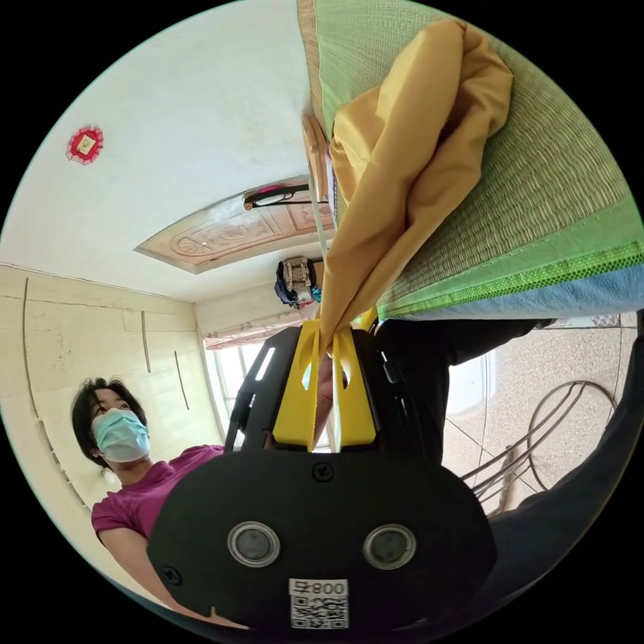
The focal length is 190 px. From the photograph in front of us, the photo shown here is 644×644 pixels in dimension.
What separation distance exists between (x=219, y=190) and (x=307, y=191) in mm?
669

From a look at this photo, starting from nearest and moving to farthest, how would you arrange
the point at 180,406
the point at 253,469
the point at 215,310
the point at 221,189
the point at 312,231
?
the point at 253,469 < the point at 221,189 < the point at 312,231 < the point at 180,406 < the point at 215,310

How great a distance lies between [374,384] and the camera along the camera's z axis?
0.08 meters

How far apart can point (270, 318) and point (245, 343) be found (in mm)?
710

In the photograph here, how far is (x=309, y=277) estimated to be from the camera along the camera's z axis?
2.46 metres

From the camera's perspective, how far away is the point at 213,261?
87.75 inches

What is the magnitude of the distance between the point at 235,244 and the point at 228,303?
1.73 metres

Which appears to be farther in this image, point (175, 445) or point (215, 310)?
point (215, 310)

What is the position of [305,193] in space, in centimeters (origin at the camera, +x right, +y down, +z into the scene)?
(-15.1, -102.9, 121.0)

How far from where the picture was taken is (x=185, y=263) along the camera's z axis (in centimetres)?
200.0

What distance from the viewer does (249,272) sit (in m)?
2.73

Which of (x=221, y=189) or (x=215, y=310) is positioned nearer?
(x=221, y=189)

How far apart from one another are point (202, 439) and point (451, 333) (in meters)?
4.47

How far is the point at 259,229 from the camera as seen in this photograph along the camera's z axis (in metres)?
1.79

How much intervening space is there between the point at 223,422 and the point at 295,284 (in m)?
3.56

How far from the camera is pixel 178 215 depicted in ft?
3.65

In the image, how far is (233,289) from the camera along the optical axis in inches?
129.73

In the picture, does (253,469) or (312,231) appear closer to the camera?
(253,469)

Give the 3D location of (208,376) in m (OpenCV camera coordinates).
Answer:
(-2.556, 1.018, 3.575)

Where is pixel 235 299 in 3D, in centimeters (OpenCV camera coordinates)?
(-173.9, -57.6, 338.8)

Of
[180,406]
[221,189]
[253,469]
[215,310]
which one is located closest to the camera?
[253,469]

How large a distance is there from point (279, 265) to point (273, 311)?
1.12 meters

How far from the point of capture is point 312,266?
2537mm
